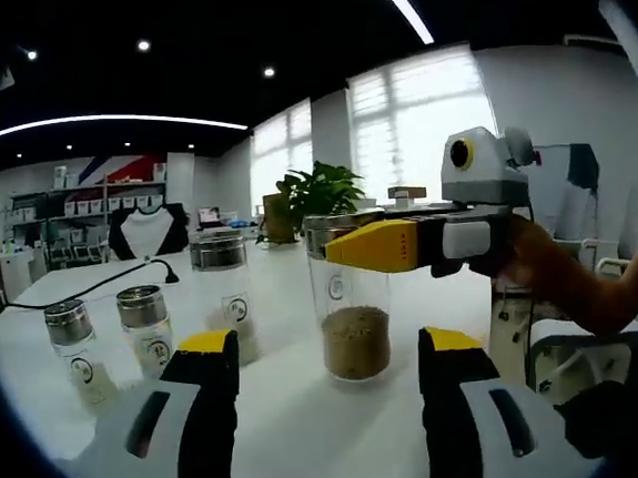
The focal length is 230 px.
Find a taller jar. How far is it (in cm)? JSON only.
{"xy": [351, 297], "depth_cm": 13.8}
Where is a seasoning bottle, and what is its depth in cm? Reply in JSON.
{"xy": [141, 304], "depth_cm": 12.2}
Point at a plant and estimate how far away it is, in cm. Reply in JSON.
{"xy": [326, 192], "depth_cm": 95.1}
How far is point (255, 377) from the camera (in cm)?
16.9
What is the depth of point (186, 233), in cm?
103.5
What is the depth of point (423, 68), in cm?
203.4
